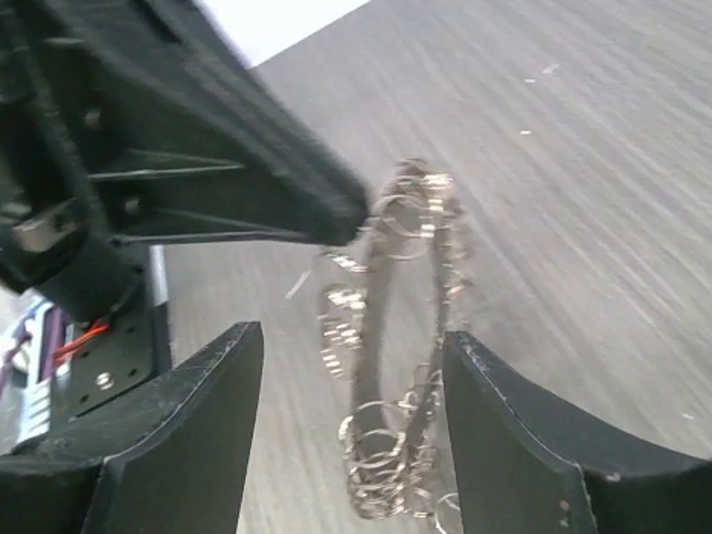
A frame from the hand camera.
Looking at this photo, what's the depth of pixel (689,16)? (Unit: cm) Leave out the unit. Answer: 41.8
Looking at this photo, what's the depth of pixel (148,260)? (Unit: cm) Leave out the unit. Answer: 47.9
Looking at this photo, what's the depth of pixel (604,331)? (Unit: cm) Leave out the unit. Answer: 30.0
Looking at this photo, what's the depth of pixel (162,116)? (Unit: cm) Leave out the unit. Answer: 16.6
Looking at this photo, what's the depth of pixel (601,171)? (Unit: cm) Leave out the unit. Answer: 36.4
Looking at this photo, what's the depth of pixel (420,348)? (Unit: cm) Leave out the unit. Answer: 33.7
